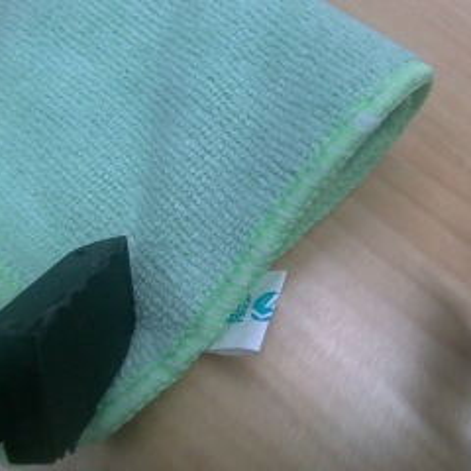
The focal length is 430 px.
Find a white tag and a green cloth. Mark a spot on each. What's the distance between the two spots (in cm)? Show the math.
White tag: pixel (242, 340), depth ~ 9.6 cm
Green cloth: pixel (175, 122), depth ~ 9.6 cm
Gap across the image ~ 5.1 cm
Depth gap = 9.6 - 9.6 = 0.0 cm
Total distance = sqrt(gap across the image**2 + depth gap**2) = sqrt(5.1**2 + 0.0**2) = 5.1 cm
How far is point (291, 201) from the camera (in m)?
0.087
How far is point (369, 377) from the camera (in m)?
0.101
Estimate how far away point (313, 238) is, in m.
0.115
